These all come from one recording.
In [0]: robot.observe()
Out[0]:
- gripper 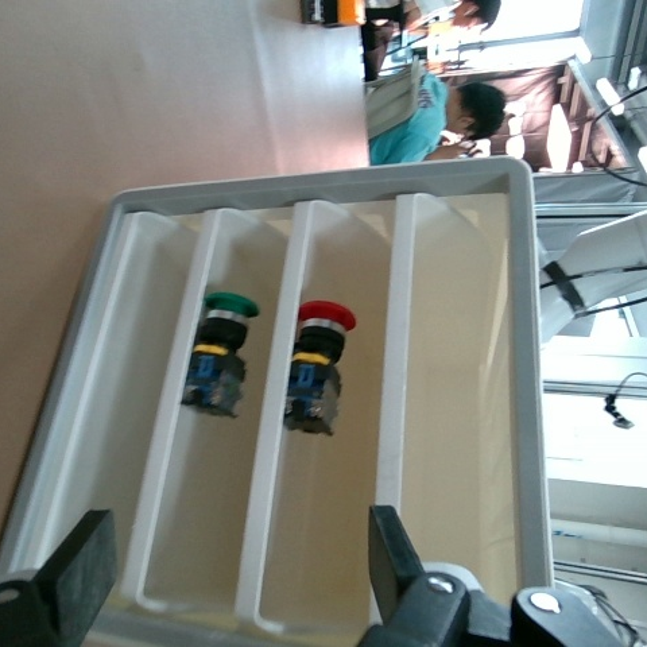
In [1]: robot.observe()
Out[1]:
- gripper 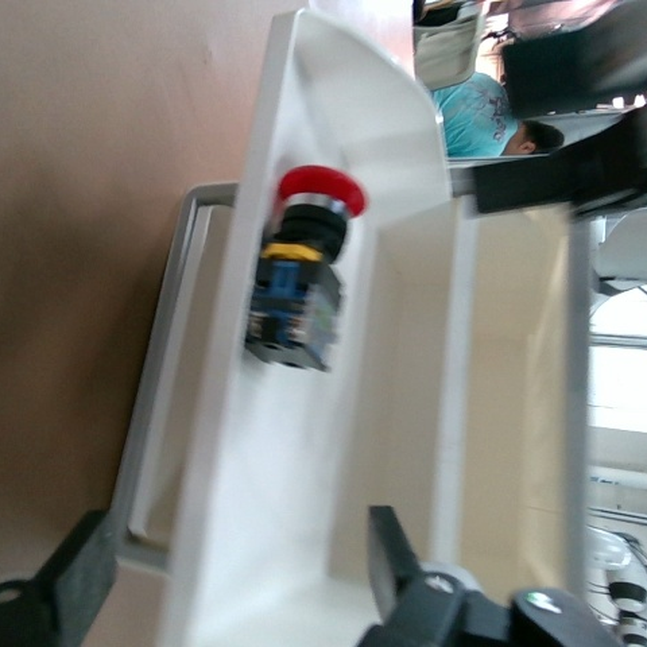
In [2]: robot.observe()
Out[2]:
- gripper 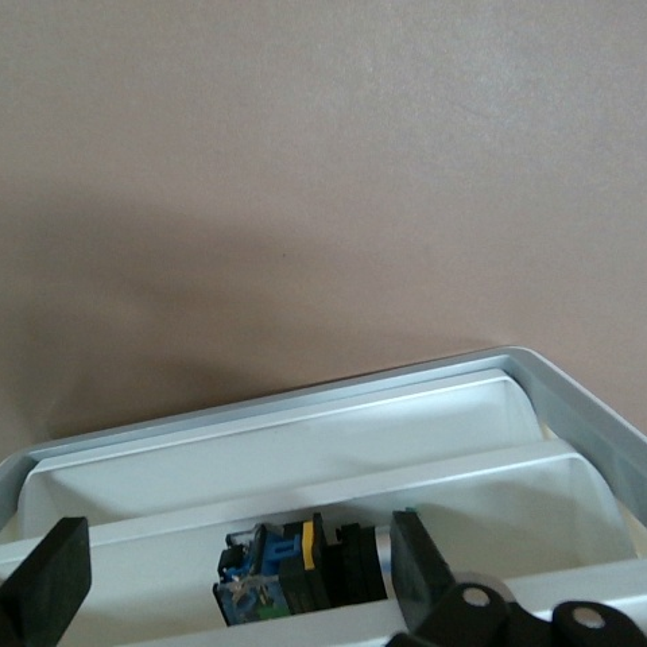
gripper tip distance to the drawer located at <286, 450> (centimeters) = 9.7
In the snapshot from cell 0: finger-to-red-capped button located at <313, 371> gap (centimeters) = 14.6
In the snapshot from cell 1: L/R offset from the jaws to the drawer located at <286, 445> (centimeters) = right by 1.5
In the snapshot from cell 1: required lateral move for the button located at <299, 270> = right
